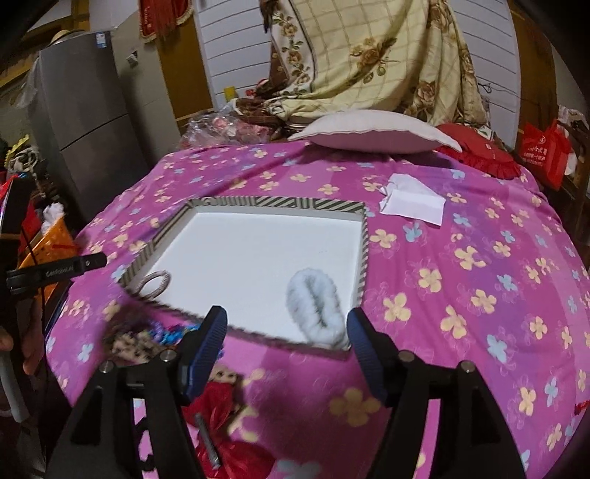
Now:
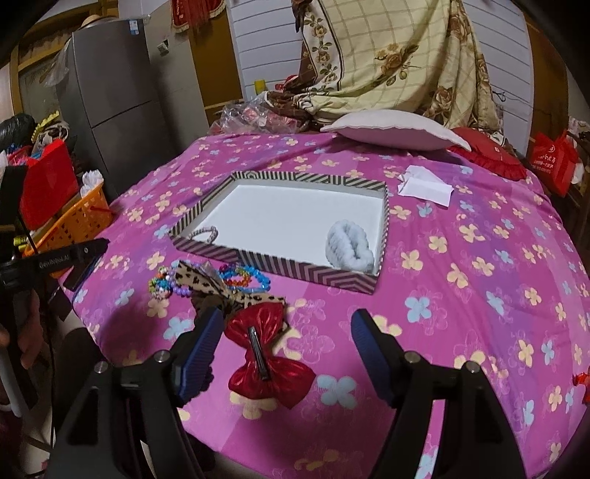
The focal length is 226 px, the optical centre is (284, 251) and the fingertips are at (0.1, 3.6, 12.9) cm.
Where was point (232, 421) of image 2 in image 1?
out of view
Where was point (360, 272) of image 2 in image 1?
[326, 345]
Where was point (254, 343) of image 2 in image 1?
[202, 432]
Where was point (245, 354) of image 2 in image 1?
[196, 437]
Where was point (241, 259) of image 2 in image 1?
[188, 320]
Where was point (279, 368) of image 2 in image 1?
[233, 454]
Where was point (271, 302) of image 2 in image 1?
[219, 381]
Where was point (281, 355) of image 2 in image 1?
[236, 436]
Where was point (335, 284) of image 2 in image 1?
[298, 351]
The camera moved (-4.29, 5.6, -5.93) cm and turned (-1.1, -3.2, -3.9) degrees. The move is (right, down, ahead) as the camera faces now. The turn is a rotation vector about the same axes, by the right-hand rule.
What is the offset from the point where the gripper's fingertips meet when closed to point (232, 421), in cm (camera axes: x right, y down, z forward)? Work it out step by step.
Same point in image 1: out of view, so can't triangulate
Depth by eye ≈ 16.9 cm
Right of the camera ≈ -5.0 cm
Down from the camera ≈ 16.5 cm
Offset = (right, down, depth) - fingertips = (-5.0, 16.5, 16.9) - (0.1, 3.6, 12.9) = (-5.1, 12.9, 4.0) cm
Between the fingers? no
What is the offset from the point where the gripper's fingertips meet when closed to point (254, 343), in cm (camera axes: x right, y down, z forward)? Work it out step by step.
Same point in image 1: (202, 432)
Lens distortion: too large to triangulate
Depth by eye ≈ 20.2 cm
Right of the camera ≈ -2.9 cm
Down from the camera ≈ 8.8 cm
Offset = (right, down, depth) - fingertips = (-2.9, 8.8, 20.2) - (0.1, 3.6, 12.9) = (-3.0, 5.2, 7.3) cm
Between the fingers? no
